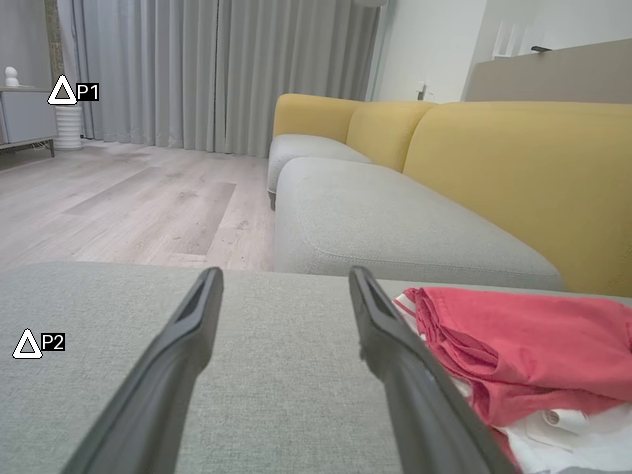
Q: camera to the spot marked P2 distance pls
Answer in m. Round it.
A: 0.2 meters.
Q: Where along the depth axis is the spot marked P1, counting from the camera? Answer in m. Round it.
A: 2.4 meters.
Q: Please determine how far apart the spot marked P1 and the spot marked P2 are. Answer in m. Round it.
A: 3.2 meters.
